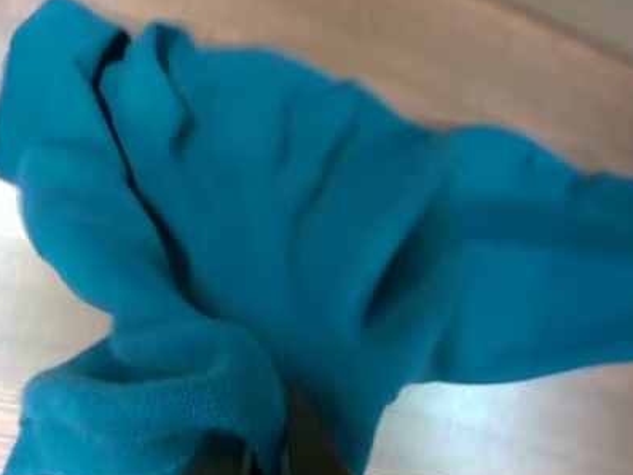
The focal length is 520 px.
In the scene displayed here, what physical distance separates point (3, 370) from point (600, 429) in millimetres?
607

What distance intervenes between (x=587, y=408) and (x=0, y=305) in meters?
0.601

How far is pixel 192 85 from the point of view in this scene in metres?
0.440

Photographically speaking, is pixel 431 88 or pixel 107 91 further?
pixel 431 88

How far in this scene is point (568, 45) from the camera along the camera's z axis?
2.038 ft

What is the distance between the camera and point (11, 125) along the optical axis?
1.302 feet

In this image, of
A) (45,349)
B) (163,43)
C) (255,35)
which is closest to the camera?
(45,349)

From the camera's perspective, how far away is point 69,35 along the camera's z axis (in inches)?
16.38

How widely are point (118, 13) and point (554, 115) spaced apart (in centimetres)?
47.9

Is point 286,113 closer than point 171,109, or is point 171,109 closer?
point 171,109

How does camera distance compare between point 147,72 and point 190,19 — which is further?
point 190,19

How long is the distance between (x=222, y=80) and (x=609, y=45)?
0.476 m

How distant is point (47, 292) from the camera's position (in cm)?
41.3

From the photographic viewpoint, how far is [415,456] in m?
0.521

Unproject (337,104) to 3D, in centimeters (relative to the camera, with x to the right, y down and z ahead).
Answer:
(1.8, -12.4, 48.2)

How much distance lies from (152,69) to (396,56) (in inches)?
10.11

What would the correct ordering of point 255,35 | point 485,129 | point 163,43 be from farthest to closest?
point 485,129
point 255,35
point 163,43

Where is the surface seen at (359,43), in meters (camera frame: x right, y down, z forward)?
(0.043, -0.198, 0.527)

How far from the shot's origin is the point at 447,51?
563 millimetres

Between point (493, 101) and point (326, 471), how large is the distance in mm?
579

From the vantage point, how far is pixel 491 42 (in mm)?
583

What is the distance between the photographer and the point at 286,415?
0.078m

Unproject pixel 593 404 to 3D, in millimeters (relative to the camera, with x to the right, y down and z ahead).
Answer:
(304, 183, 600)
